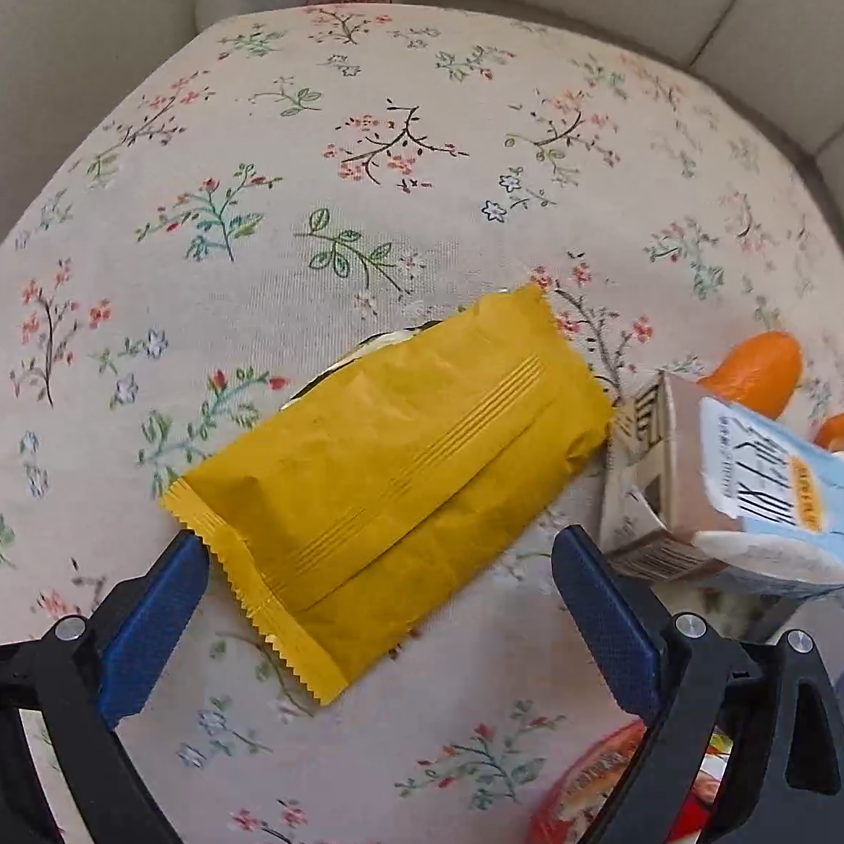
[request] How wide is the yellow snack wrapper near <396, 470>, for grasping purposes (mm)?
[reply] It measures about 71 mm.
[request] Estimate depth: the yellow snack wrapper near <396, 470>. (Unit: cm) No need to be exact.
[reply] Maybe 11 cm.
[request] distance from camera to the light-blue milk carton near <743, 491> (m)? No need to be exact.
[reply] About 0.09 m.
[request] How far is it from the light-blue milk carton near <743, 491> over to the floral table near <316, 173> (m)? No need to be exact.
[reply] Roughly 0.18 m.
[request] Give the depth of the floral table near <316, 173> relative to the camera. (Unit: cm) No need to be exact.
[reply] I'd say 15 cm.
